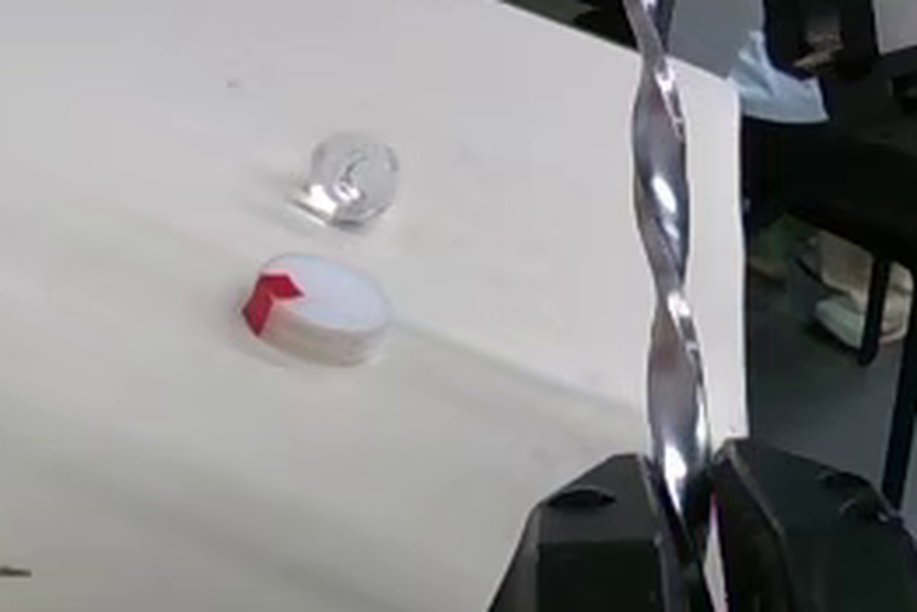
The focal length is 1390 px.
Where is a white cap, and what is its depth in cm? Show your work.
Pixel: (309, 306)
Endpoints: (254, 283), (384, 335)
Size in pixels = sqrt((384 - 254)**2 + (335 - 283)**2) = 140 px
Actual size ~ 3.9 cm
Depth = focal length * actual size / size in pixels = 1390 * 3.9 / 140 = 38.7 cm
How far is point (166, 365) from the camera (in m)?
0.355
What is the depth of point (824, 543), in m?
0.078
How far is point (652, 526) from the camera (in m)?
0.083
